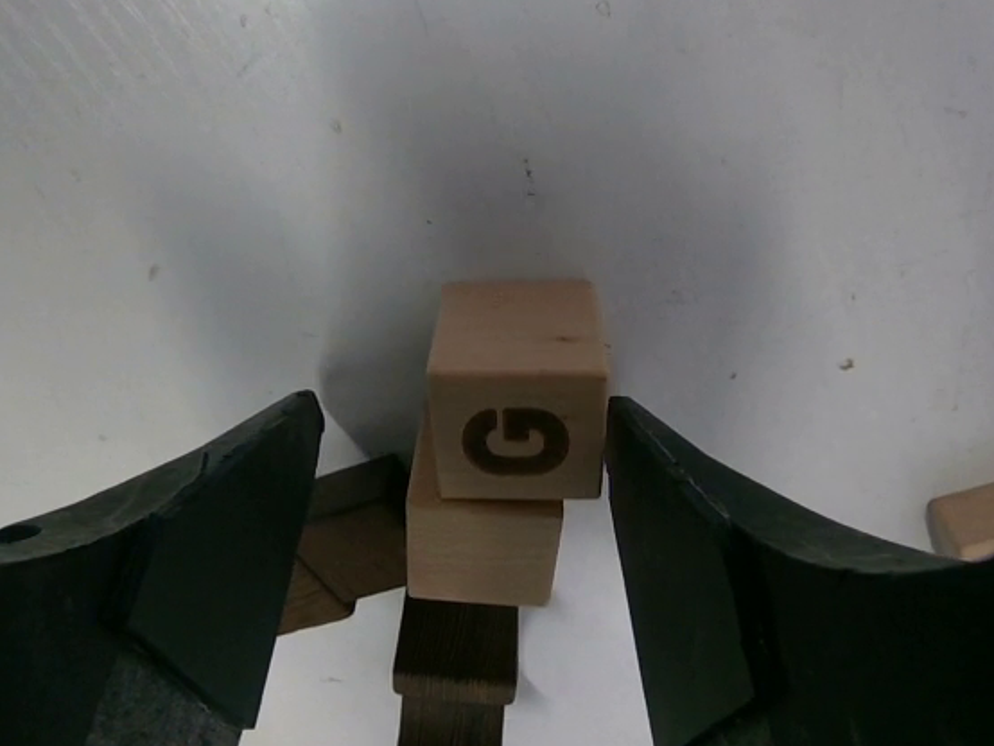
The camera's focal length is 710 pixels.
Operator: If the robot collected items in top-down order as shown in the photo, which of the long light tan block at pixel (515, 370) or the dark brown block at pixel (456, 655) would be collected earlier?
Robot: The long light tan block.
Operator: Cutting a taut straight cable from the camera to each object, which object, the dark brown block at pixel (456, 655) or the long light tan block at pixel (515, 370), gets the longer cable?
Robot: The dark brown block.
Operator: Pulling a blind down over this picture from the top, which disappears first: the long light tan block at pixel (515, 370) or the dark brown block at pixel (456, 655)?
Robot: The long light tan block.
